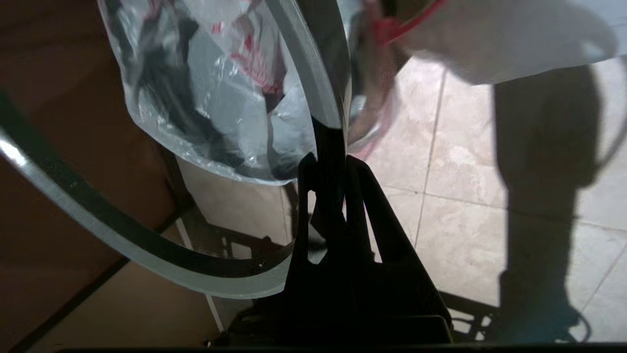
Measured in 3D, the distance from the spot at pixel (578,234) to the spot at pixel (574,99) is 9 in.
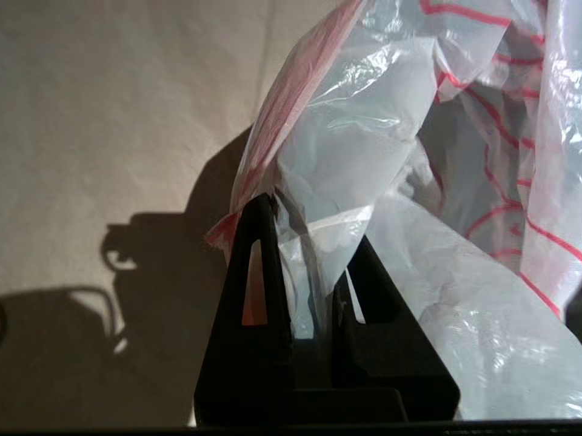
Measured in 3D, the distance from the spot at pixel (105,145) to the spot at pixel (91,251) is 4 in.
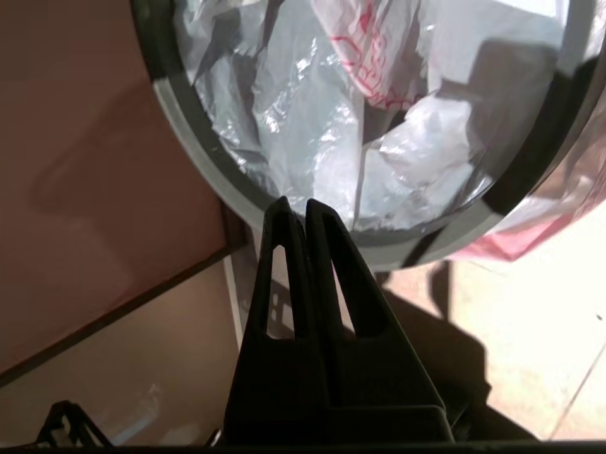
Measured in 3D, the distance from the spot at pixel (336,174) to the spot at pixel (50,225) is 20 in.
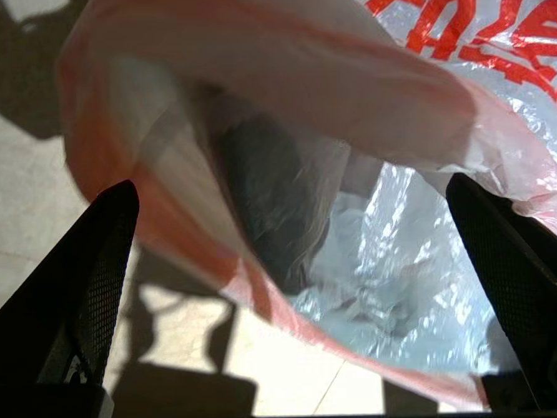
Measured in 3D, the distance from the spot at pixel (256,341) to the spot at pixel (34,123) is 15 in.
